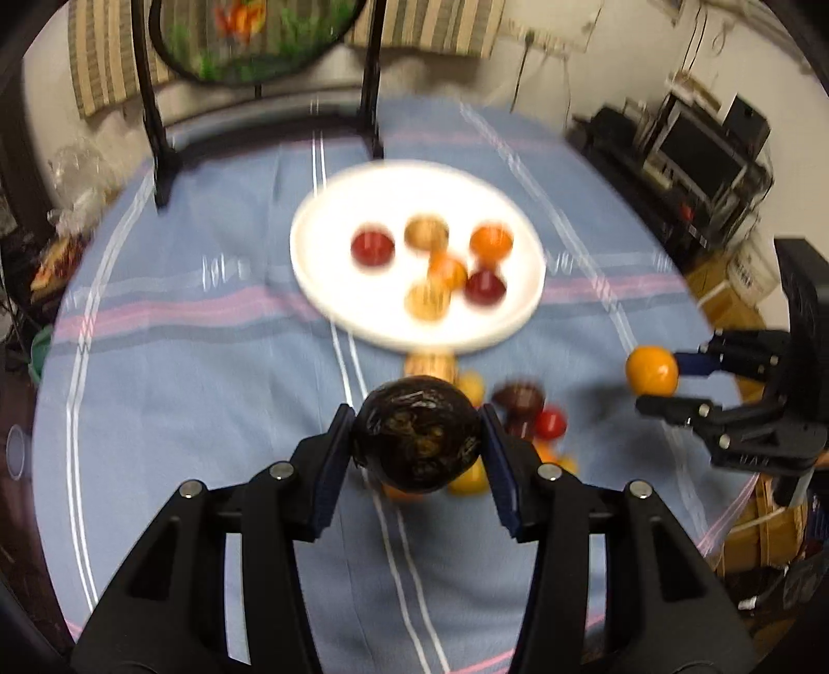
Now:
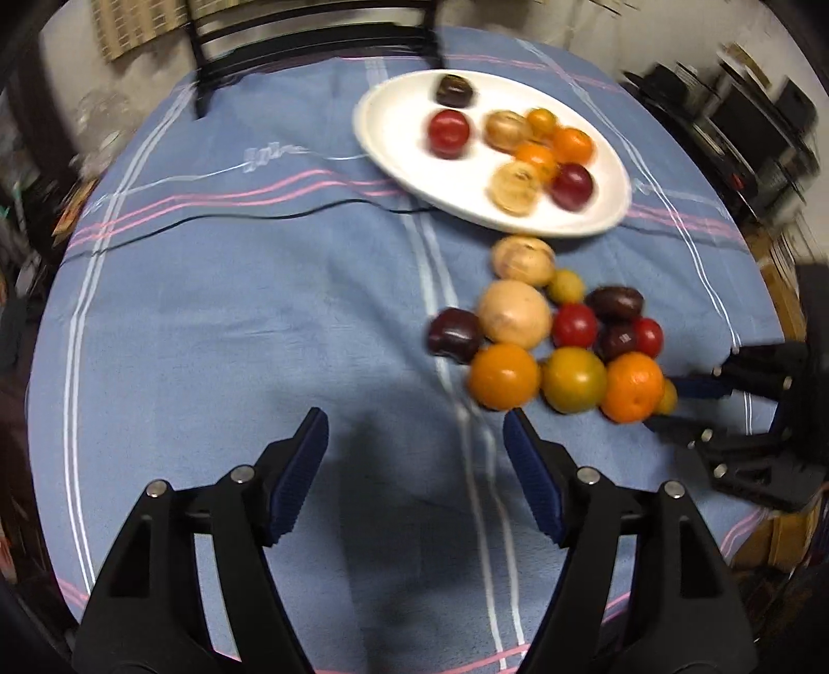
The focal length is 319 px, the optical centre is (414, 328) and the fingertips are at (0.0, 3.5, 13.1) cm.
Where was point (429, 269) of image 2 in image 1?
[351, 382]
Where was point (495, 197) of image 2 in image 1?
[411, 307]
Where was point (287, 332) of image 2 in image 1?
[240, 438]
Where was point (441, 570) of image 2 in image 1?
[371, 619]
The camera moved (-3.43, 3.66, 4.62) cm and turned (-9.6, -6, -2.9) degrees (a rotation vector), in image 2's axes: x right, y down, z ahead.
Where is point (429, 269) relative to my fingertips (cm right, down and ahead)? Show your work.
Match in image 1: (351, 382)
Lens distortion: small
With the camera's turn undone = (351, 382) rotated by (9.6, 6, 2.9) degrees = (385, 325)
Disparity in y = 325 - 269 = 56 px
Pixels from centre = 325 - 328 = -3 px
Depth = (focal length × move down - pixels from centre × move ahead) / disparity = (319 × 3.66 - (-3) × 4.62) / 56 = (1167.54 - (-13.86)) / 56 = 1181.4 / 56 = 21.1 cm
Right of the camera = (x - centre x) × depth / focal length = (429 - 414) × 21.1 / 319 = 1.0 cm
Down from the camera = (y - centre y) × depth / focal length = (269 - 328) × 21.1 / 319 = -3.9 cm
Offset = (right, down, depth) - fingertips = (1.0, -3.9, 21.1) - (0.0, 3.5, 13.1) = (1.0, -7.4, 8.0) cm
Between the fingers? no
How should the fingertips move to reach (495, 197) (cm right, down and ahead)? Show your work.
Match in image 1: (411, 307)
Lens distortion: too large to triangulate
Depth by eye ≈ 21.4 cm
Right of the camera ≈ 6.0 cm
Down from the camera ≈ -9.6 cm
Offset = (right, down, depth) - fingertips = (6.0, -9.6, 21.4) - (0.0, 3.5, 13.1) = (6.0, -13.1, 8.3) cm
Between the fingers? no
